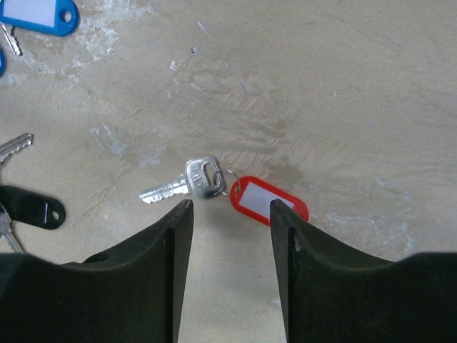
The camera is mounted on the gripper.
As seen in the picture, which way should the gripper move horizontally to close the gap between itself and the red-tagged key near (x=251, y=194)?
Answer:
right
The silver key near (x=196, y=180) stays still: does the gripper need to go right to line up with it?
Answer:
no
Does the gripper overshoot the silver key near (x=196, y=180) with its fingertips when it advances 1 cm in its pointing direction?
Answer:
no
